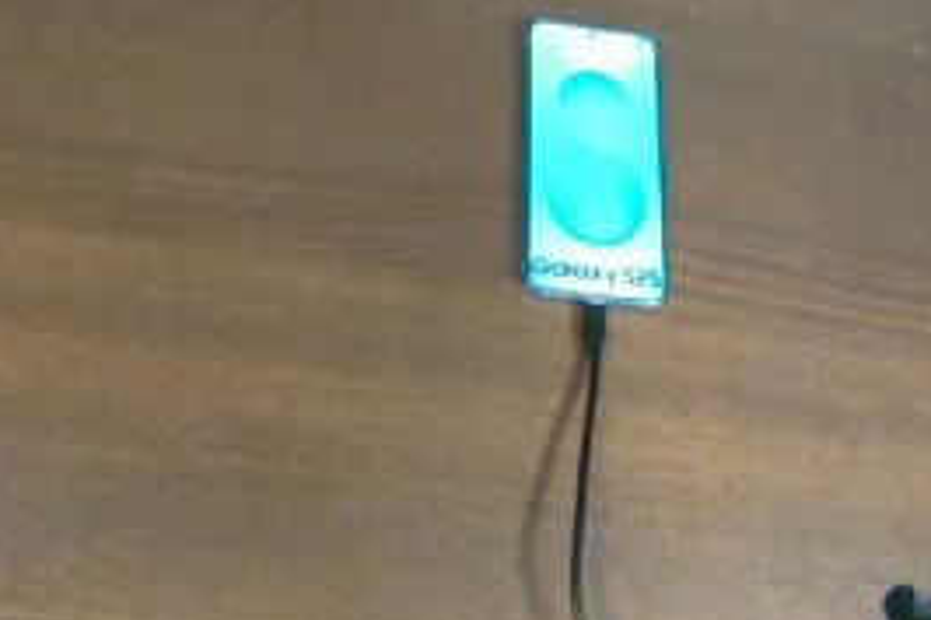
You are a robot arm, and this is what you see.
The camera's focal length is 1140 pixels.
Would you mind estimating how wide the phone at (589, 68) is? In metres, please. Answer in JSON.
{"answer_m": 0.069}
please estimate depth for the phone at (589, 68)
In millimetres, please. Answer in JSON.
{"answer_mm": 574}
